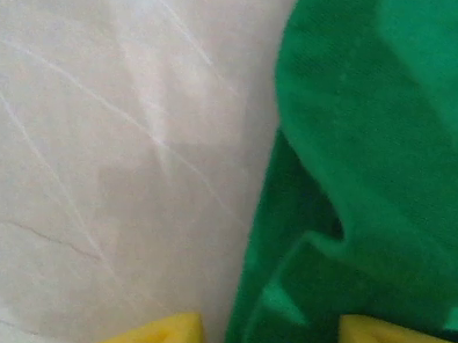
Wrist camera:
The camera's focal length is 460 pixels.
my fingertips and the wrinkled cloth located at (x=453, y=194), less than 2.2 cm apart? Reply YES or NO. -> NO
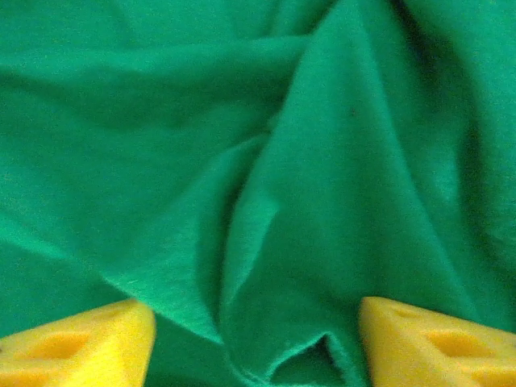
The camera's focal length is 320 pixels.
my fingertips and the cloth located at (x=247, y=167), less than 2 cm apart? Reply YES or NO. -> NO
